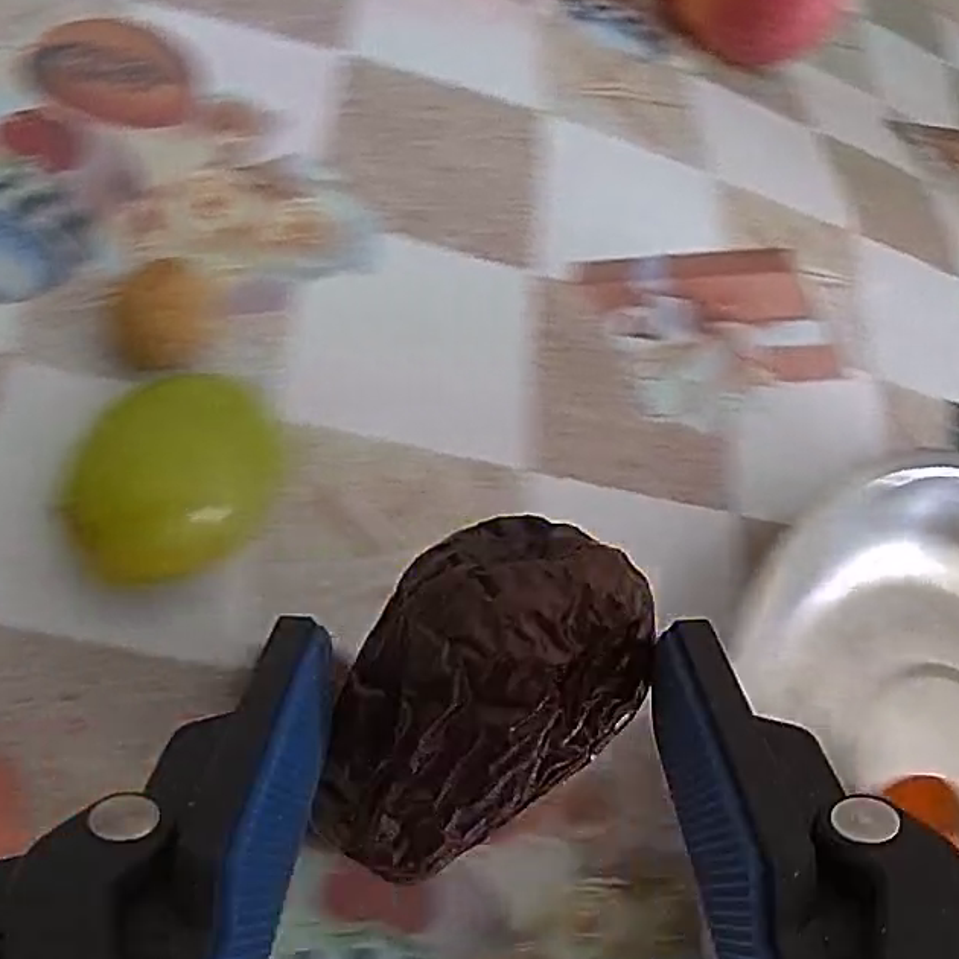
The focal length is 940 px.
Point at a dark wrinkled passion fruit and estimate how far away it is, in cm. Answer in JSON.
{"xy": [490, 693], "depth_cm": 11.2}
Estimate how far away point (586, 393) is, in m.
0.252
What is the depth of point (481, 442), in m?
0.233
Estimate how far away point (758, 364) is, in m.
0.283
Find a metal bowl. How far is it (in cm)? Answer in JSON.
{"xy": [906, 586], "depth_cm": 26.8}
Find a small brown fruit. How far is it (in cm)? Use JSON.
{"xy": [160, 314], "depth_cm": 19.4}
